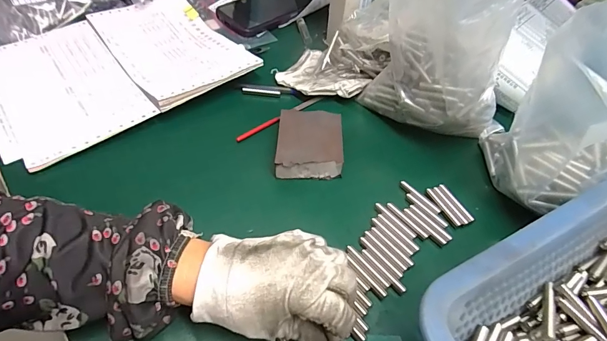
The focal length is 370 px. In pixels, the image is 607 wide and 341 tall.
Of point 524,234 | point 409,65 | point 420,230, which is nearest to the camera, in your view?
point 524,234

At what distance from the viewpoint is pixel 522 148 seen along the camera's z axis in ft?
1.19

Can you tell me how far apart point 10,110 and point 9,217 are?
240mm

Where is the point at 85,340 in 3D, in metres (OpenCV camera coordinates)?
(-0.160, 0.125, 0.270)

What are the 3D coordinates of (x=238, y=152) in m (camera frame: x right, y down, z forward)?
(-0.086, -0.024, 0.485)

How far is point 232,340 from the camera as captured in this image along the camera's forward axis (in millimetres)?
280

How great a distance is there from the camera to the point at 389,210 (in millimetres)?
359

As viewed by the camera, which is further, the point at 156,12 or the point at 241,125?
the point at 156,12

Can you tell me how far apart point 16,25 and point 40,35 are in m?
0.04

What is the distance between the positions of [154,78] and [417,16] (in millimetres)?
319

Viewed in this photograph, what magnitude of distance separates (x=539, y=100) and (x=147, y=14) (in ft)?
1.75

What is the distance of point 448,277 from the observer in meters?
0.22

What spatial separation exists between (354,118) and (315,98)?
5.6 cm

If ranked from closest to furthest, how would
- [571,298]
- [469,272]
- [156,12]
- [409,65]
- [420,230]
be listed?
[469,272] < [571,298] < [420,230] < [409,65] < [156,12]

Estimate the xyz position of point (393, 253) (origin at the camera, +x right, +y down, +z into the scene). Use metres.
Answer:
(0.080, 0.074, 0.327)

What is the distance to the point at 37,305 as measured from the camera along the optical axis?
252 millimetres

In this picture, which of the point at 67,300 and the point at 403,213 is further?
the point at 403,213

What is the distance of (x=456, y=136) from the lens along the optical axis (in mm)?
446

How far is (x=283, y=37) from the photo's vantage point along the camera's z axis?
1.889ft

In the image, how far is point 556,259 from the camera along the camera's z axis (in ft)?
0.89

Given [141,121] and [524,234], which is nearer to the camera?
[524,234]

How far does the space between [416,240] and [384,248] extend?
0.03 meters

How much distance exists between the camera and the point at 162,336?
27.5 centimetres
